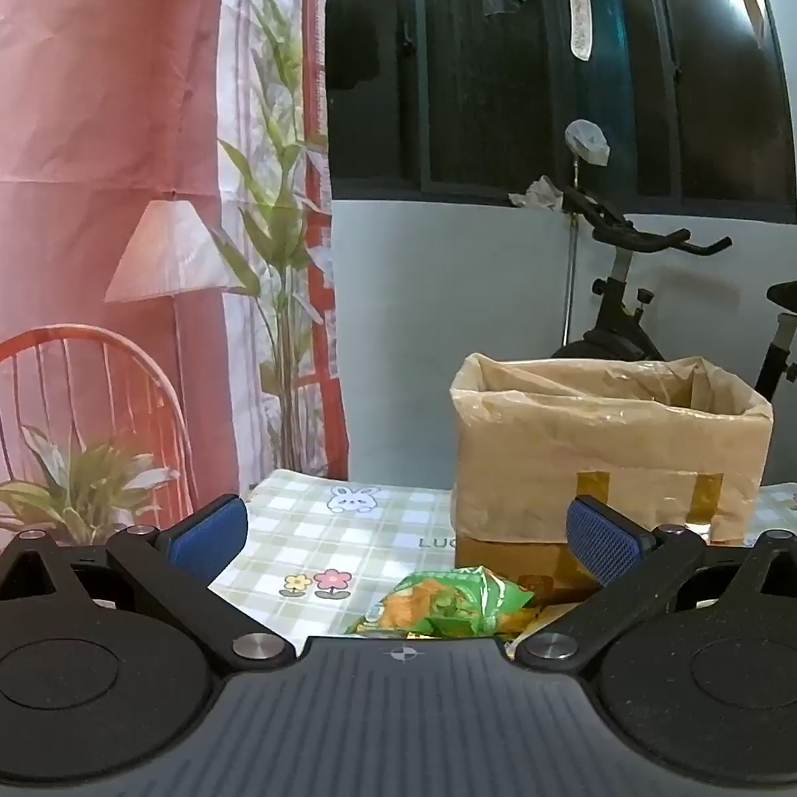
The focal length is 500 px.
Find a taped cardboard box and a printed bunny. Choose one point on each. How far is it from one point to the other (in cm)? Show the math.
Taped cardboard box: at (667, 441), depth ≈ 37.5 cm
Printed bunny: at (346, 501), depth ≈ 70.2 cm
Offset in the image plane ≈ 32.9 cm
Depth offset = 70.2 - 37.5 = 32.7 cm
Total distance = √(offset in the image plane² + depth offset²) = √(32.9² + 32.7²) = 46.4 cm
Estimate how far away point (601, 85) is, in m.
1.77
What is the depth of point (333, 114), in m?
1.42
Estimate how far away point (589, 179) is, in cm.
182.6
